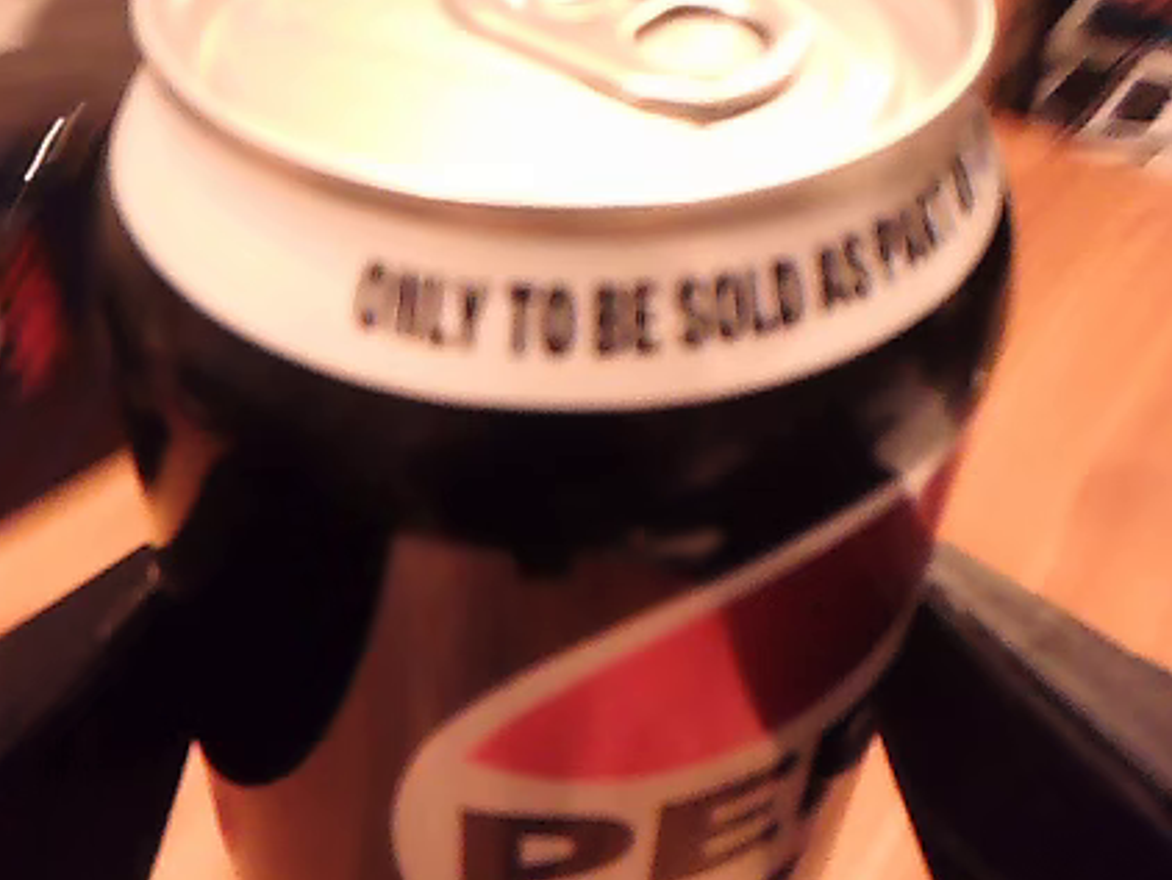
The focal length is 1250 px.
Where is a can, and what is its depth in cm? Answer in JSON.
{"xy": [556, 237], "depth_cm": 6.0}
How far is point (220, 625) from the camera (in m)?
0.083
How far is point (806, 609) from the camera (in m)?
0.074
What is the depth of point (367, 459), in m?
0.065
